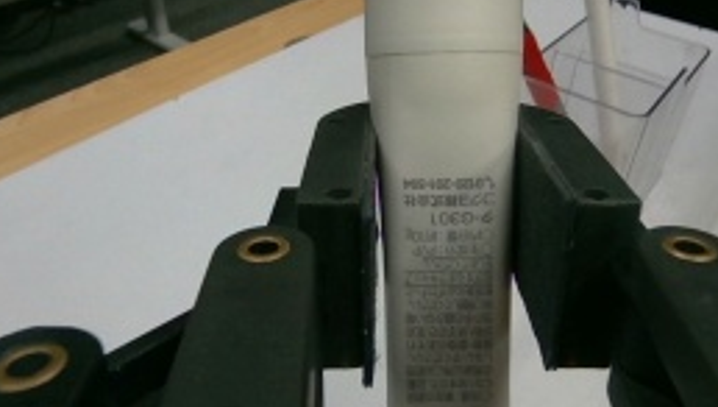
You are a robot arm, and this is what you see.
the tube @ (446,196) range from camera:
8.4 cm
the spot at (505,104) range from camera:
8.2 cm
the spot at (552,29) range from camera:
53.9 cm
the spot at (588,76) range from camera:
29.7 cm
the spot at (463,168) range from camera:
8.2 cm
